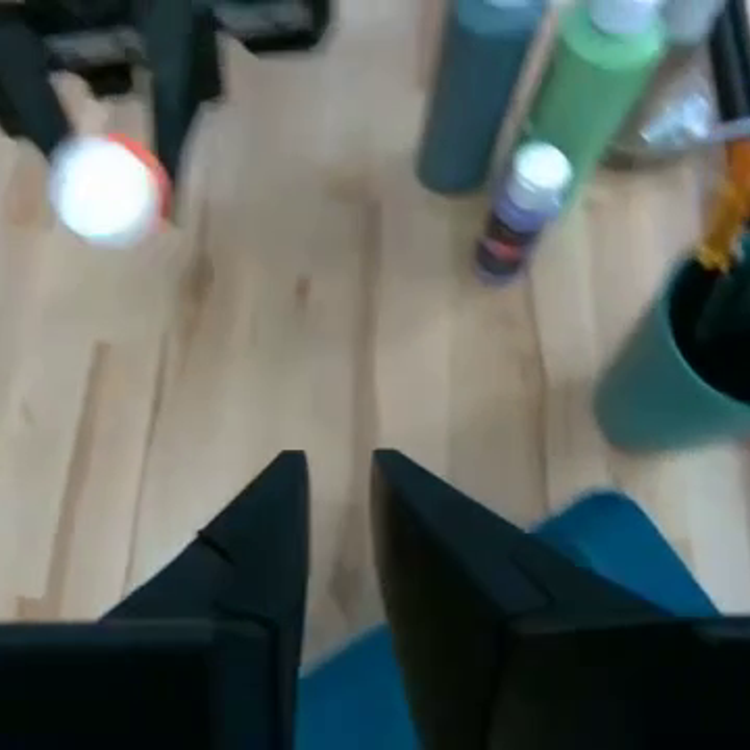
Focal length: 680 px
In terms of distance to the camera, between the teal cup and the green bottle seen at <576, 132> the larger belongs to the green bottle.
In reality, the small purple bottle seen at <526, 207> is 3.0 cm wide.
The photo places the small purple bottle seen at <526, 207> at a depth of 35.2 cm.
